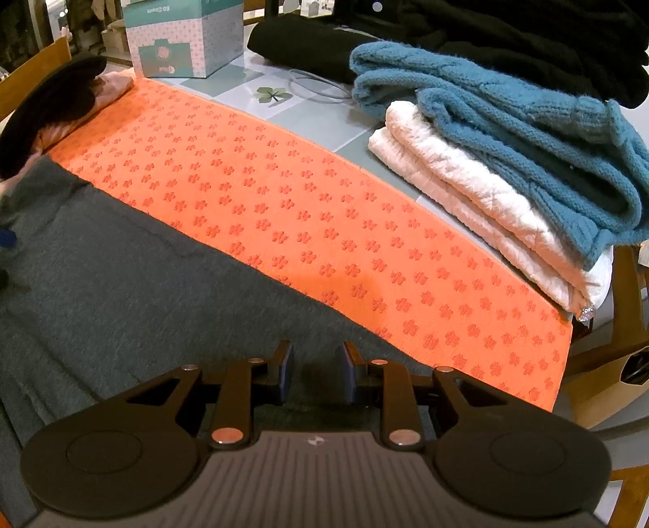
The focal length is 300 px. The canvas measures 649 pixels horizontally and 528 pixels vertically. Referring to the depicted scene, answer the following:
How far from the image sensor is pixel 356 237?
0.24 meters

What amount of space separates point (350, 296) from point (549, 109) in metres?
0.21

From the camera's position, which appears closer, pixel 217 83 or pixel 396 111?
pixel 396 111

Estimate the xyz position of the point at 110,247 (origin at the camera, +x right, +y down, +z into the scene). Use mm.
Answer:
(-170, -24, 202)

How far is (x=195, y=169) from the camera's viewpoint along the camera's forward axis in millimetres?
265

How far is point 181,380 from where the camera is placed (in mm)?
79

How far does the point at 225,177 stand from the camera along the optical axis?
0.857 feet

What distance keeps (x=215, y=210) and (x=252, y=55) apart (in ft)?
1.27

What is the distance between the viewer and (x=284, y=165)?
27.5 cm

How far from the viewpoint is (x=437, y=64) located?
0.653 ft

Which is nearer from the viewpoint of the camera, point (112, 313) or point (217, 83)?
point (112, 313)

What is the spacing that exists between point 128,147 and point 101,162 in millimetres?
38

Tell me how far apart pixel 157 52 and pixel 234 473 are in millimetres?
542

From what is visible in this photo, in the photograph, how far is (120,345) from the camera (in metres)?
0.17

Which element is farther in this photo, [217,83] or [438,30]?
[217,83]

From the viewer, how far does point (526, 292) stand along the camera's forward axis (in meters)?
0.23

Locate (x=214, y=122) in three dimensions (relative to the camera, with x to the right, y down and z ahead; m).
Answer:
(-0.122, -0.181, 0.306)

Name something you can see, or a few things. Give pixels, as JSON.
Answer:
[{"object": "black garment", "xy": [48, 106]}]
